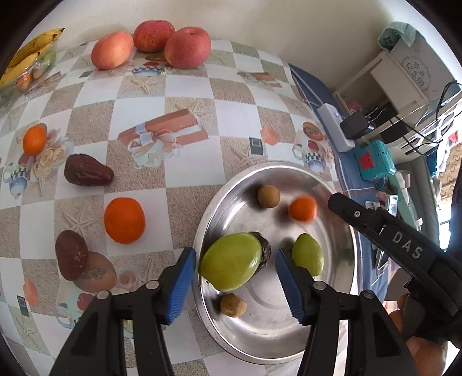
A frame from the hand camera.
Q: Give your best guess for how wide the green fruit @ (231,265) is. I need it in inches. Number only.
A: 1.9
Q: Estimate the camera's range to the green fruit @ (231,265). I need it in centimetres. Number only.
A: 11.9
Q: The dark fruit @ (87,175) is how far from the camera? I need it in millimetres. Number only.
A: 118
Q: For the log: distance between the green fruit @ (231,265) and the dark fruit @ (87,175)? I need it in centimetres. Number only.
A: 14.8
